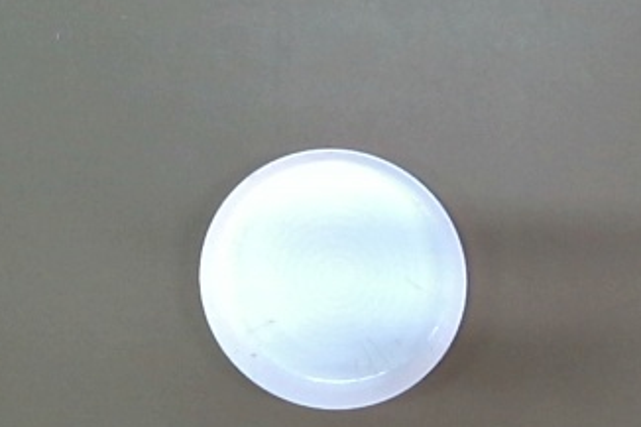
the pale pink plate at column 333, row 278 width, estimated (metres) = 0.185
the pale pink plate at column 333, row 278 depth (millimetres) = 536
